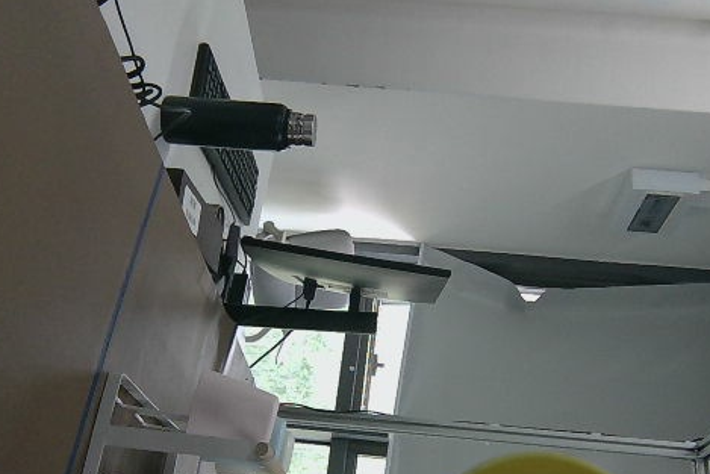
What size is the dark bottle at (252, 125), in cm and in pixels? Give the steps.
Actual size ≈ 22.9 cm
Endpoints: (161, 119), (315, 130)
Size in the image = √((315 − 161)² + (130 − 119)²) = 154 px
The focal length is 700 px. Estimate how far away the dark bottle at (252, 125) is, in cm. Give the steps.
Depth = focal length × actual size ÷ size in the image = 700 × 22.9 ÷ 154 = 104.1 cm
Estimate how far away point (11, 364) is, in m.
0.533
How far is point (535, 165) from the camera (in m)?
2.580
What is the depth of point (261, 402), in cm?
72.8
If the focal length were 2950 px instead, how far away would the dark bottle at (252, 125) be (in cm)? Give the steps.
Depth = focal length × actual size ÷ size in the image = 2950 × 22.9 ÷ 154 = 438.7 cm
